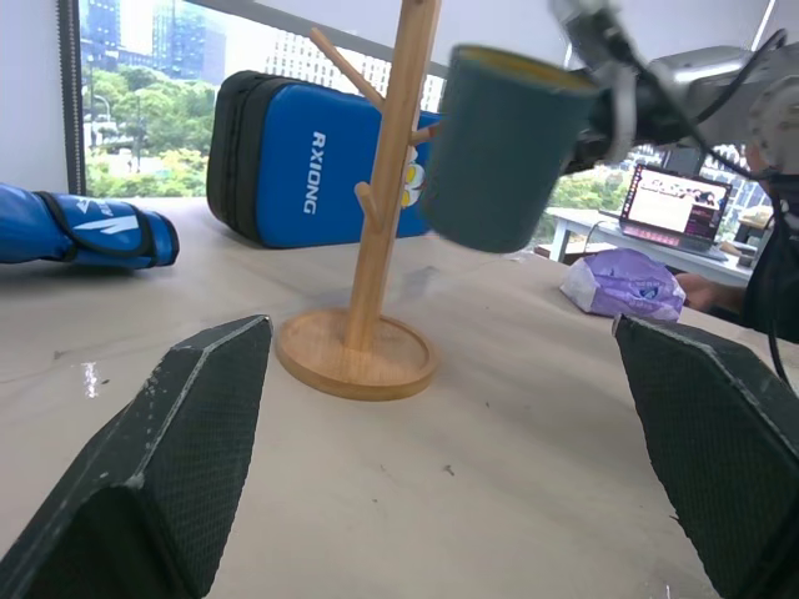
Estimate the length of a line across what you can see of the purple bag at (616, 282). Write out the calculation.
True size ≈ 13.4 cm
Edges: (564, 280), (679, 286)
Size in pixels = √((679 - 564)² + (286 - 280)²) = 115 px
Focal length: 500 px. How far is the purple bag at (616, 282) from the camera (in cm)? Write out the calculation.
Distance = focal length × true size / size in pixels = 500 × 13.4 / 115 = 58.3 cm
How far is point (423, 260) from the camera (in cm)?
67.8
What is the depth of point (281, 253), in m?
0.570
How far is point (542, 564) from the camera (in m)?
0.227
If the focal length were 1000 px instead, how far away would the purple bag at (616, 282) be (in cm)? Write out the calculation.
Distance = focal length × true size / size in pixels = 1000 × 13.4 / 115 = 116.5 cm
